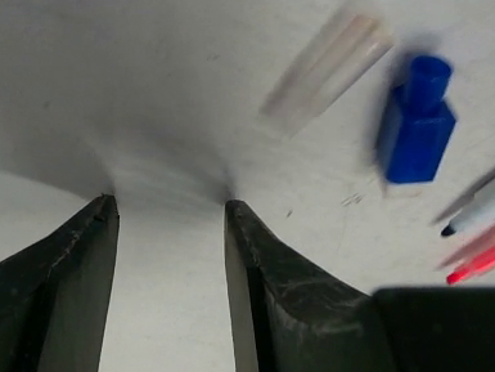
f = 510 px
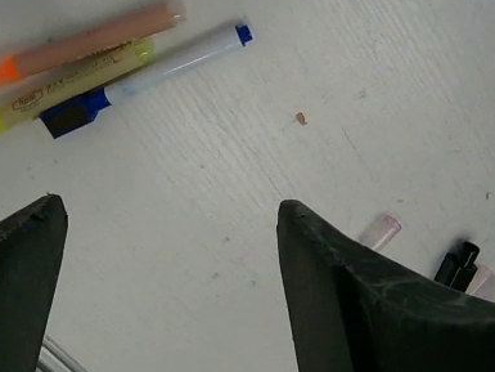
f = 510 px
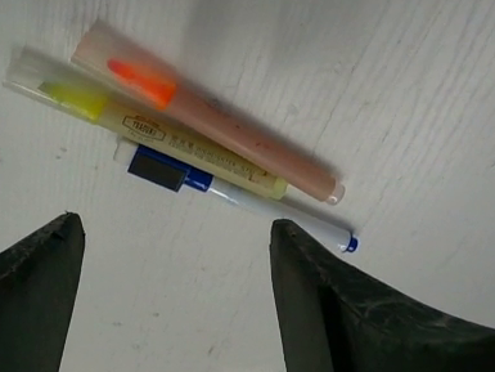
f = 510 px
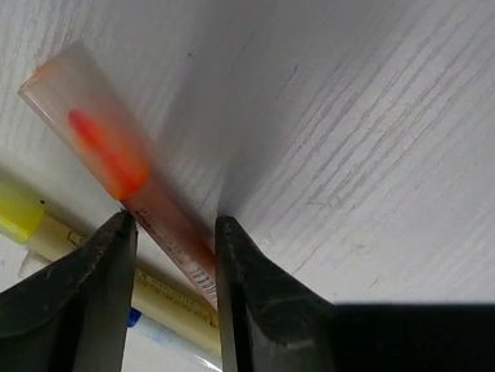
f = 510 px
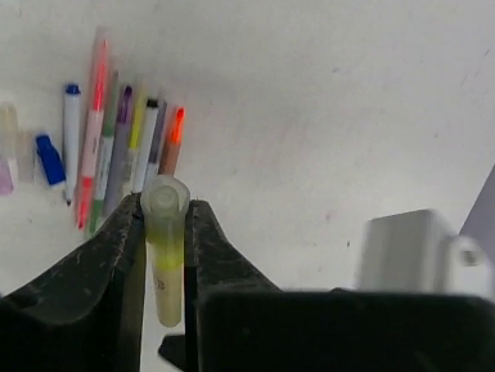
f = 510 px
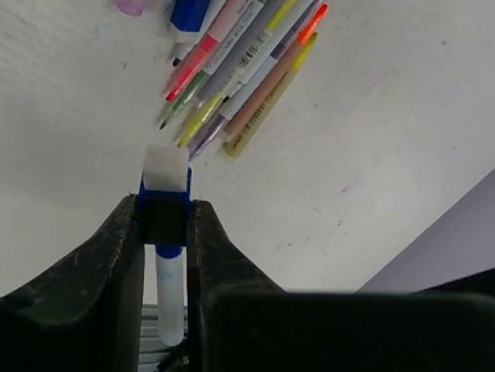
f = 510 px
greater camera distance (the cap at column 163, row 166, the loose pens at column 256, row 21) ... loose pens
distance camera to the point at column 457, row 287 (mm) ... 176
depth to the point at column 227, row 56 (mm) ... 284
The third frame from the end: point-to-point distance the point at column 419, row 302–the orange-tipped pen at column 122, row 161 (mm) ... 107
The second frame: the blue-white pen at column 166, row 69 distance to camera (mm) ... 221
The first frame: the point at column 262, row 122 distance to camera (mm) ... 131
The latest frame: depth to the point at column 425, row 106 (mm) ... 498
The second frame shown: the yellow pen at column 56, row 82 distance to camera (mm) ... 219
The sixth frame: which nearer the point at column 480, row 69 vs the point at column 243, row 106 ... point at column 243, row 106
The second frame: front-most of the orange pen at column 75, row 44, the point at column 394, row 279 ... point at column 394, row 279
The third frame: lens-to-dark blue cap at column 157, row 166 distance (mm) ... 200
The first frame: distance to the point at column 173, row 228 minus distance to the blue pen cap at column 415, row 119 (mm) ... 44
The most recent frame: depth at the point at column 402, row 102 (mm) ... 463
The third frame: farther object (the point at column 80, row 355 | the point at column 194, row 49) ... point at column 80, row 355
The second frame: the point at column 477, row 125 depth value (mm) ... 249
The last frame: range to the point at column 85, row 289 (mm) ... 80
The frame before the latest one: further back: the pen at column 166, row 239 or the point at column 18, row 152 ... point at column 18, row 152
